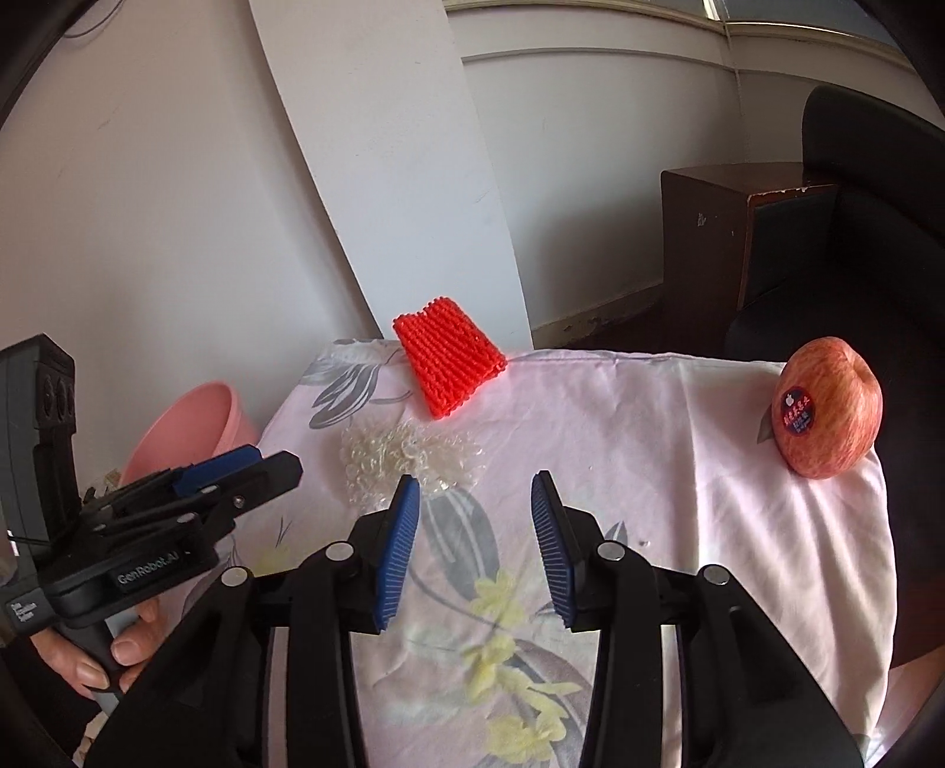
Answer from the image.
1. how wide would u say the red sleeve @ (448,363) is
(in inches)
2.4 inches
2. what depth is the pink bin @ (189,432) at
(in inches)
14.8 inches
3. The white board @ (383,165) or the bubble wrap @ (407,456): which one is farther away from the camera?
the white board
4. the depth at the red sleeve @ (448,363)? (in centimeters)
27.2 centimeters
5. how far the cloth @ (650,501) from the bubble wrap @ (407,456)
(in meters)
0.165 meters
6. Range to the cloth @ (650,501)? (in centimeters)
18.3 centimeters
